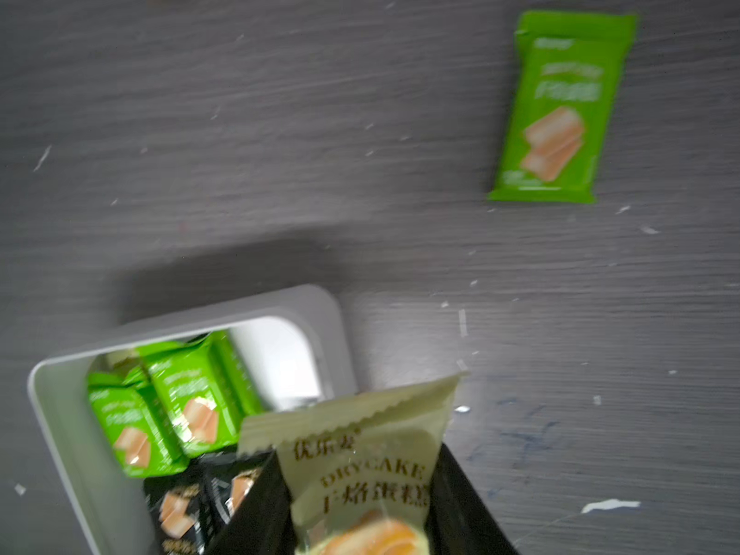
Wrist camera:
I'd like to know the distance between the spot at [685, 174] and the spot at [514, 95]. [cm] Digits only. 9.7
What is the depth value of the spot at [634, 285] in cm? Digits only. 17.7
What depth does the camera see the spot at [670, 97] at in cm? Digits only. 15.7
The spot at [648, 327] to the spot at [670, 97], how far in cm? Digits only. 11.5
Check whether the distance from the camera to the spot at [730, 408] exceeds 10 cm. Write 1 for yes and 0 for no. 1
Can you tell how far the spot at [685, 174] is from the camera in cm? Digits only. 16.2
